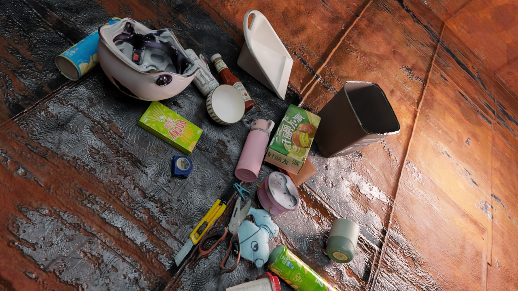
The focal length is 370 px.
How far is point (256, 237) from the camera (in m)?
0.934
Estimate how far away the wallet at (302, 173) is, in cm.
116.1
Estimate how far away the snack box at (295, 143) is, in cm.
115.1
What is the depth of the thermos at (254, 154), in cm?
107.3
